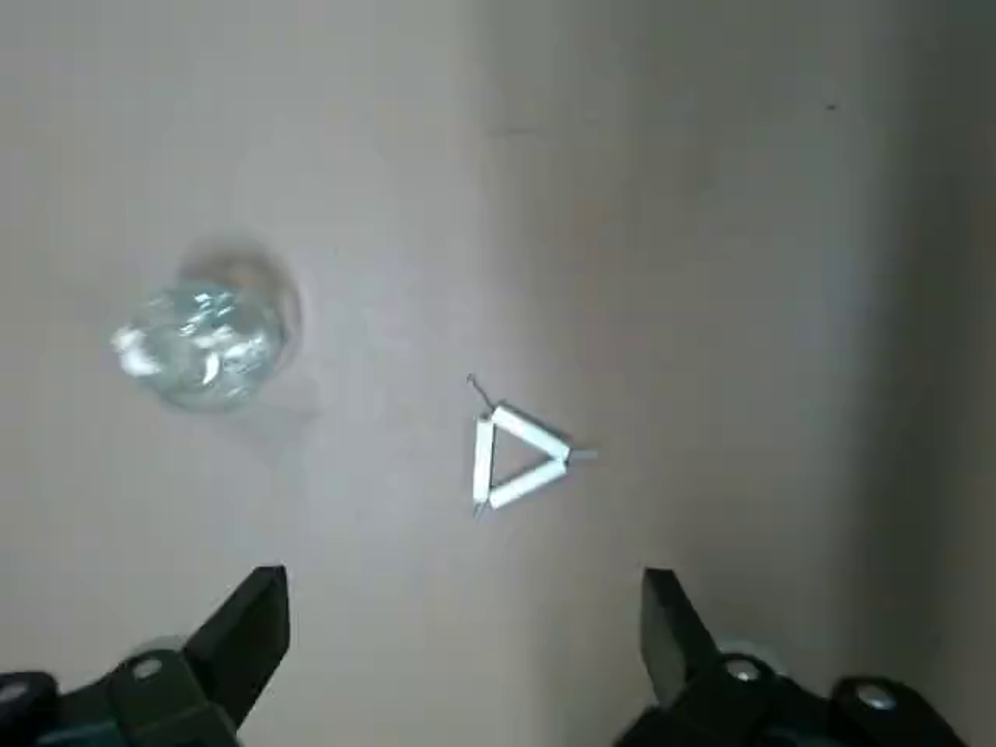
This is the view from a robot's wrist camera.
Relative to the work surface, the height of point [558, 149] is 0 centimeters.
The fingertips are 24 centimeters off the work surface.
